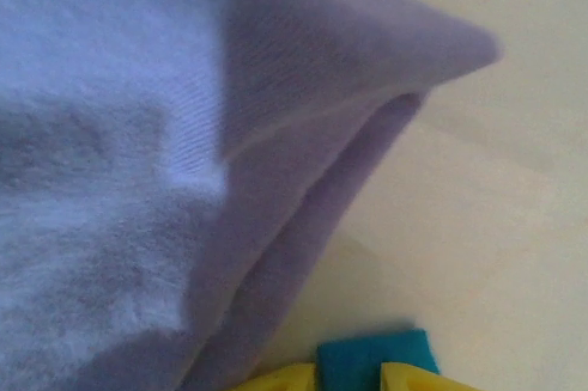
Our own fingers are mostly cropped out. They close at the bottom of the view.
The left/right displacement of the teal cloth located at <363, 385> relative to the tool tip is 0.3 cm to the right.
Laterally, the folded lavender t-shirt located at <123, 165> lies away from the gripper tips by 2.7 cm to the left.
Judging by eye, the teal cloth located at <363, 385> is 8.9 cm from the camera.
From the wrist cam's viewpoint, getting the tool on the folded lavender t-shirt located at <123, 165> means going up.
